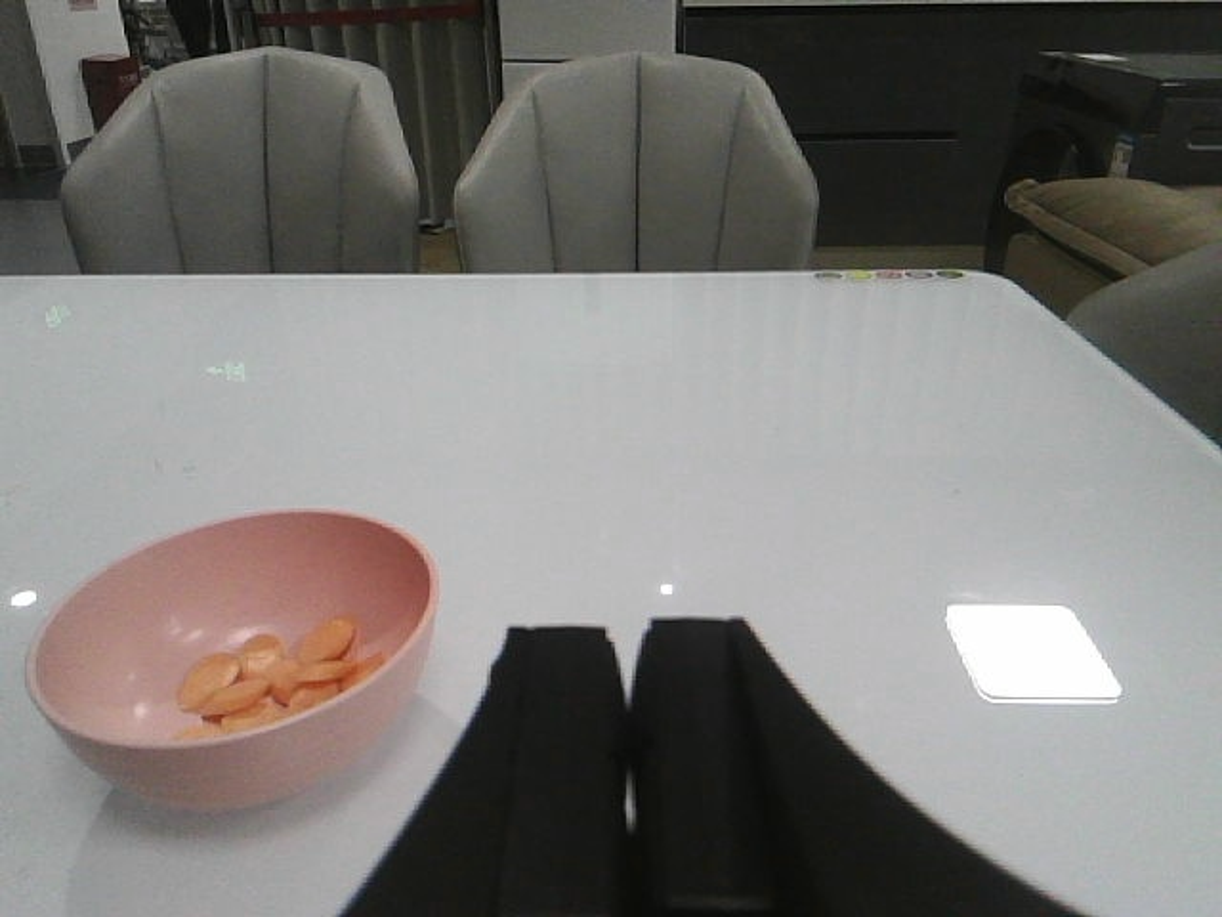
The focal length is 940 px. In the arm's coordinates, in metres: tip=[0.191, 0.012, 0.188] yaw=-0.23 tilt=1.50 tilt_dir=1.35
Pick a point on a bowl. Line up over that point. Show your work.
Bowl: pixel (111, 654)
Spot straight below the gripper: below the image
Error right in the image ≈ -0.183 m
Error up in the image ≈ 0.174 m
Image right, in the arm's axes = (cos(yaw), sin(yaw)) = (cos(-0.23), sin(-0.23)) = (0.974, -0.228)
Image up, in the arm's axes = (-sin(yaw), cos(yaw)) = (0.228, 0.974)
Move = error right × image right + error up × image up = -0.183 × (0.974, -0.228) + 0.174 × (0.228, 0.974) = (-0.139, 0.211) m
New position = tip + move = (0.191, 0.012) + (-0.139, 0.211) = (0.052, 0.223) m
Length of the move = √((-0.139)² + 0.211²) = 0.253 m
Lined up to begin with (within 0.02 m)? 0.253 ≥ 0.02, so no
